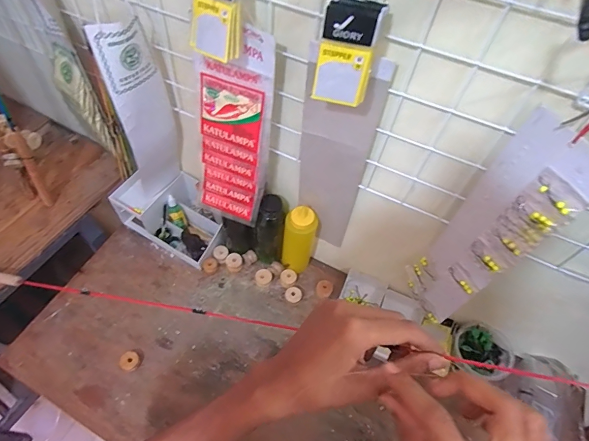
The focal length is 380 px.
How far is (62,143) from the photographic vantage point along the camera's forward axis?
85.9 centimetres

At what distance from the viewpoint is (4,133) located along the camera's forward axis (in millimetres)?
674

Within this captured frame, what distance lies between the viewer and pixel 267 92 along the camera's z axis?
0.513 metres

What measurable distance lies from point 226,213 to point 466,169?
0.415m

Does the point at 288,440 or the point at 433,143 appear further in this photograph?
the point at 288,440

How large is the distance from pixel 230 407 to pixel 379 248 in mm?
462

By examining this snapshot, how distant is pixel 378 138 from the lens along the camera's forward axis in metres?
0.524

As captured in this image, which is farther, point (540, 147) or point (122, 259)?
point (122, 259)

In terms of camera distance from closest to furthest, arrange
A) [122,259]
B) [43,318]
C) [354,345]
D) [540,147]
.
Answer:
[354,345] < [540,147] < [43,318] < [122,259]

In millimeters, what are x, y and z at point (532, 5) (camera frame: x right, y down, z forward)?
(206, -186, 348)

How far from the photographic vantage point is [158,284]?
78.7 cm

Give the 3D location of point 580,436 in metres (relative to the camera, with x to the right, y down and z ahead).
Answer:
(0.482, 0.368, 0.666)

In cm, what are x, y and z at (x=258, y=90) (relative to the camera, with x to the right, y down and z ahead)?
(-4.9, -17.5, 51.3)

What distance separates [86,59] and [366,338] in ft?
2.229

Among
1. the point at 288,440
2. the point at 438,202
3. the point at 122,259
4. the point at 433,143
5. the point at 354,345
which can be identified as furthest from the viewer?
the point at 122,259

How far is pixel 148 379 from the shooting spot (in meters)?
0.671

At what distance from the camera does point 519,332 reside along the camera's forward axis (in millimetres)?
704

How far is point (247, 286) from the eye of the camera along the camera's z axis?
791 millimetres

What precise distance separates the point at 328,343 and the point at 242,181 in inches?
15.88

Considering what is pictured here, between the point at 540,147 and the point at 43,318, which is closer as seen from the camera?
the point at 540,147

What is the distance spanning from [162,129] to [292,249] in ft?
1.117

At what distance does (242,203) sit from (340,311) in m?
0.407

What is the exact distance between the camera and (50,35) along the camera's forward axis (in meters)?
0.674
